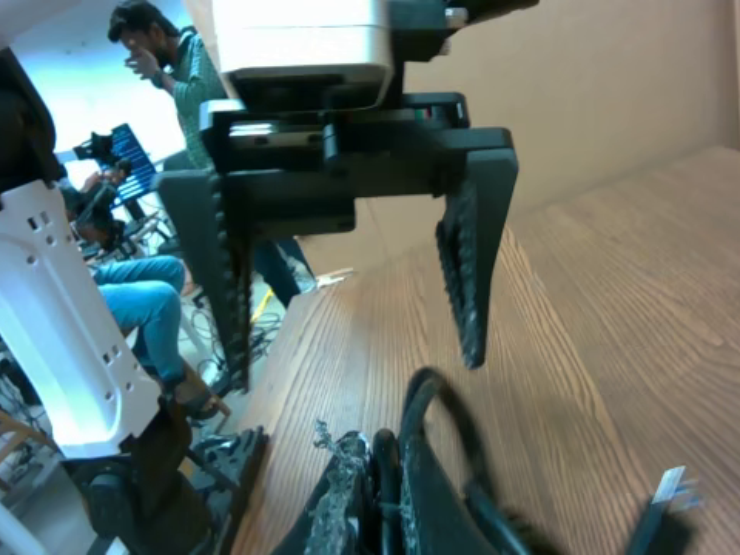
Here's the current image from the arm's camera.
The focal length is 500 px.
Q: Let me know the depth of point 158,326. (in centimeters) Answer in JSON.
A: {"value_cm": 166.9}
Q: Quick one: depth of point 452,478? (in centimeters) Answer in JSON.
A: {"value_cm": 43.6}
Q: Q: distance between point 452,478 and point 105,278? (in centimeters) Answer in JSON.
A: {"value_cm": 170.9}
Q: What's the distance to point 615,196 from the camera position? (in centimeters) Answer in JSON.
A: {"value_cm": 80.2}
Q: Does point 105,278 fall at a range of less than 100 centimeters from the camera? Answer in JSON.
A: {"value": false}
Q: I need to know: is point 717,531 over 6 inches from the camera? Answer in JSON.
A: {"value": true}
